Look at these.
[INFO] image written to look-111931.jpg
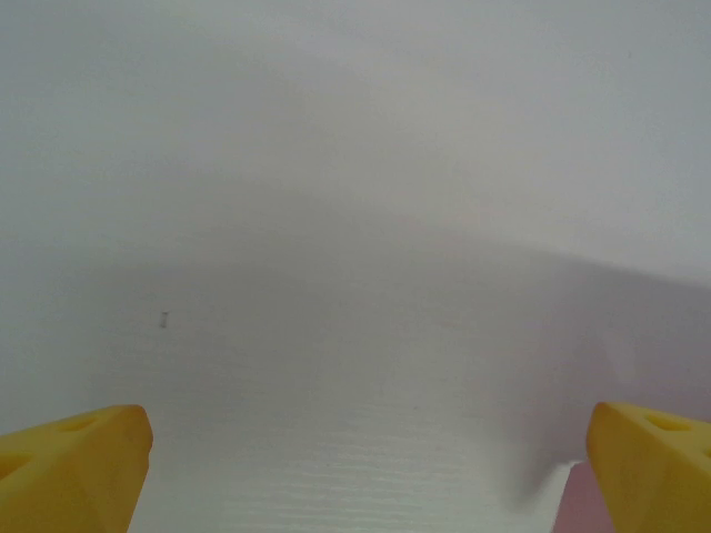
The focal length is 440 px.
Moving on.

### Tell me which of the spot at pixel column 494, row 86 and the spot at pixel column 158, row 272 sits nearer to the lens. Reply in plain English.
It's the spot at pixel column 158, row 272.

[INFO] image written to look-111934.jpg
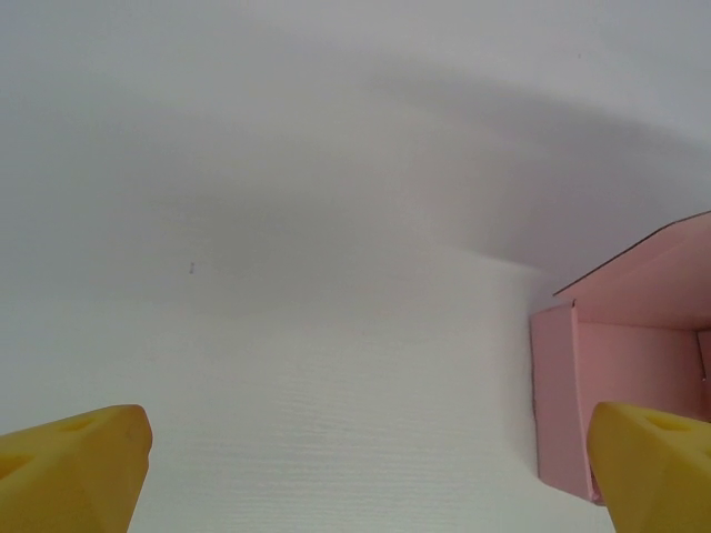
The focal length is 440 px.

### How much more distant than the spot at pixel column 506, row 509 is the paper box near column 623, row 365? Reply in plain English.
48 mm farther.

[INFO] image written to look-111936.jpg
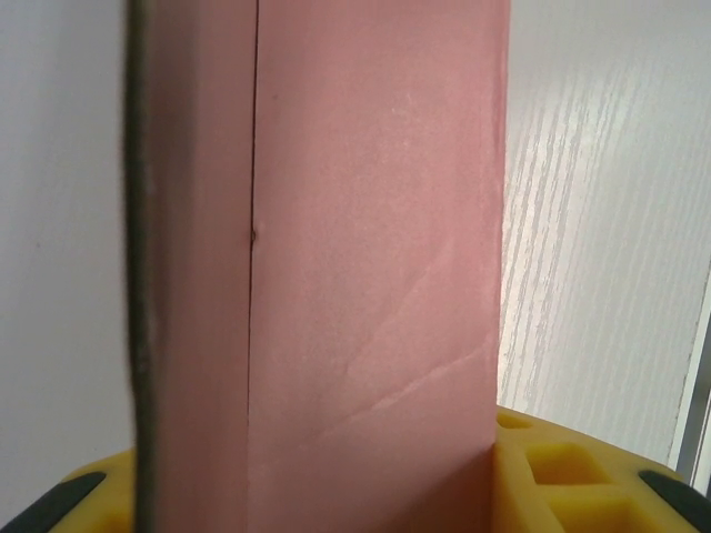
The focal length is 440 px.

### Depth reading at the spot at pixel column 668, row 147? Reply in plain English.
Around 173 mm.

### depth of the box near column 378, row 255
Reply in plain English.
The depth is 64 mm.

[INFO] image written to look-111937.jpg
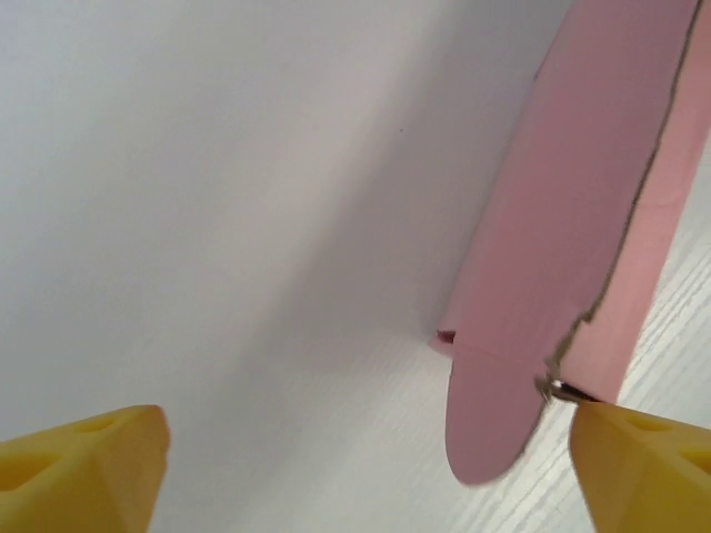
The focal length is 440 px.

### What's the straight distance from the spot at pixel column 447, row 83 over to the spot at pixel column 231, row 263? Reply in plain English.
Around 151 mm, point to point.

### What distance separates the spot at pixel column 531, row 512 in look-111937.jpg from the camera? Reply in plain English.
It's roughly 205 mm from the lens.

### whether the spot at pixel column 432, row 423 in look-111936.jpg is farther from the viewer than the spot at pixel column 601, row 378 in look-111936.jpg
No.

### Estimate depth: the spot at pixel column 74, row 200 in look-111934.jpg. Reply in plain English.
It's about 223 mm away.

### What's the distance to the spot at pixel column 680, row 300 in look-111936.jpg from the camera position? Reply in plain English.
Roughly 175 mm.

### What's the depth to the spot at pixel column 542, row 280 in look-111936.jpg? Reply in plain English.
170 mm.

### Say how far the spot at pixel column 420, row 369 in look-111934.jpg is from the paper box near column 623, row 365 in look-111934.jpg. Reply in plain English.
Estimated: 153 mm.

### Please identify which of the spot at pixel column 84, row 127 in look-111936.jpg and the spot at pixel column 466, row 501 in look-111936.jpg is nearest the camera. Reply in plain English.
Going with the spot at pixel column 466, row 501 in look-111936.jpg.

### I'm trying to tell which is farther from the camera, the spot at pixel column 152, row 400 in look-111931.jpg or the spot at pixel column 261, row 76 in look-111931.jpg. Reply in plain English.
The spot at pixel column 261, row 76 in look-111931.jpg, it's more distant.

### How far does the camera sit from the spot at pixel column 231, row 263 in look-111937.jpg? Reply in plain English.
Roughly 237 mm.

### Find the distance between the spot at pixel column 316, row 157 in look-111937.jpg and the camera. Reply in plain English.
237 mm.

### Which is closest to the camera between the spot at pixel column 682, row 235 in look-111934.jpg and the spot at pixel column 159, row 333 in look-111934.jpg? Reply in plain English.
I'd say the spot at pixel column 682, row 235 in look-111934.jpg.

